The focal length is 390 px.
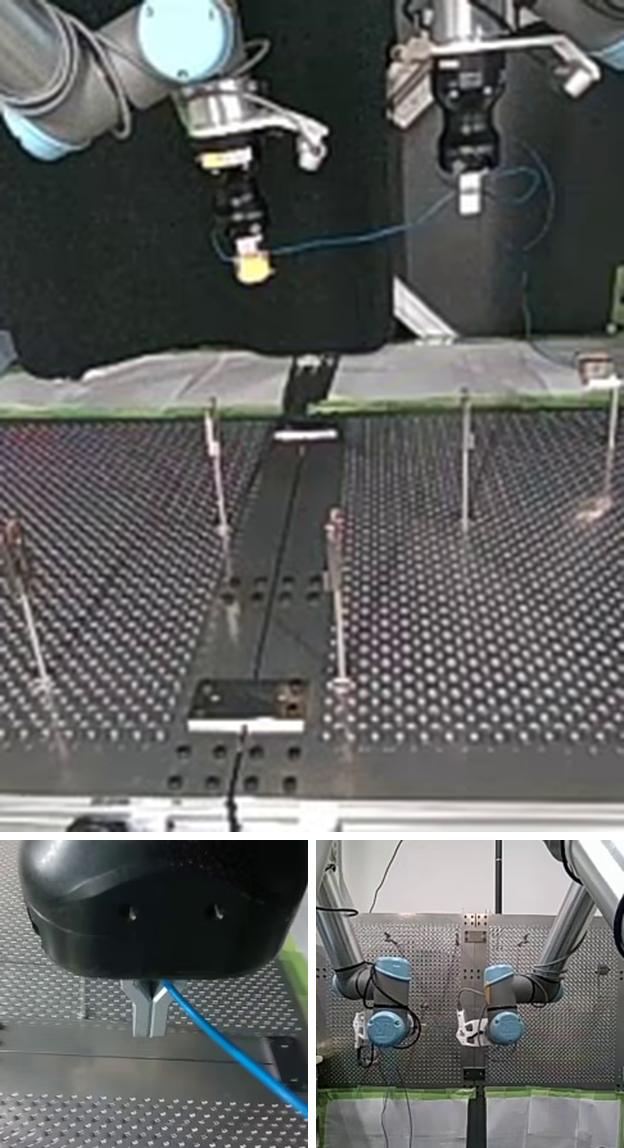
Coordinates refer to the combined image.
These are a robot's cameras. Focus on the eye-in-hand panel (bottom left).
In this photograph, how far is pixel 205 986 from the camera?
0.702 m

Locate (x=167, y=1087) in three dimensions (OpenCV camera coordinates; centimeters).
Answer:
(1.9, 13.1, 55.1)

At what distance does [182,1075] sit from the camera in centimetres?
56.8

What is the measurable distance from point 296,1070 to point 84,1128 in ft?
1.071

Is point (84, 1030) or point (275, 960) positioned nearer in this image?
point (84, 1030)

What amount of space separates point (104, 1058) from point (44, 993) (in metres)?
0.161

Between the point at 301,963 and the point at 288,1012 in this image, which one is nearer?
the point at 288,1012

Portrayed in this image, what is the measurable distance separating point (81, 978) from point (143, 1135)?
0.969ft

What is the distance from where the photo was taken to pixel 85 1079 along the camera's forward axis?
53.8 cm

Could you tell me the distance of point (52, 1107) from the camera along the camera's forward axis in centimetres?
50.2

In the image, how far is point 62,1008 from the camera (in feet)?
2.025

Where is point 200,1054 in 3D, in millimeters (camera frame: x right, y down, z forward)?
(71, 93, 598)

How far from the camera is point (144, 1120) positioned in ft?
1.677

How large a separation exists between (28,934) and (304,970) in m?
0.527

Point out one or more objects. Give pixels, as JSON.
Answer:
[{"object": "thin blue cable", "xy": [240, 1062]}]

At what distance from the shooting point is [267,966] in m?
0.765

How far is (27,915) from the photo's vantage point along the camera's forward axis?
0.764 meters

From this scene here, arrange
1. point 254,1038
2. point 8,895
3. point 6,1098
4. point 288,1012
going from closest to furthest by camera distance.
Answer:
point 6,1098 < point 254,1038 < point 288,1012 < point 8,895
